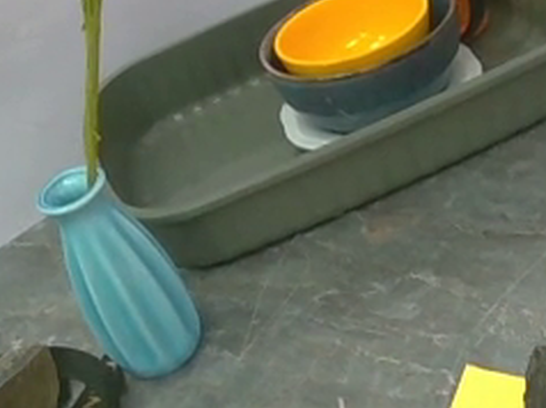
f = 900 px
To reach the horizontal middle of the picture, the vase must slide right.
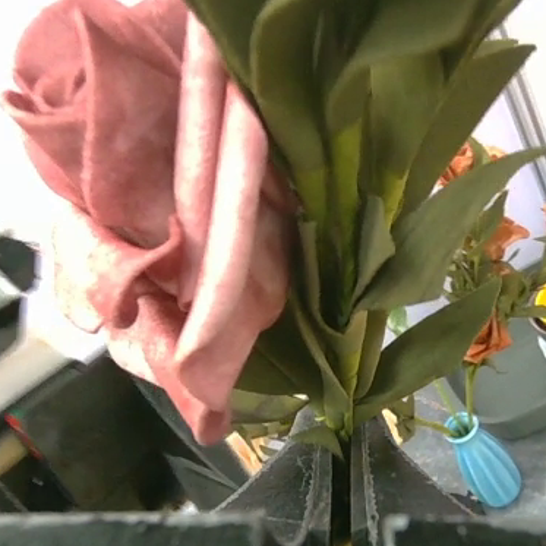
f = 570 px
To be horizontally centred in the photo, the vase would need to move left.
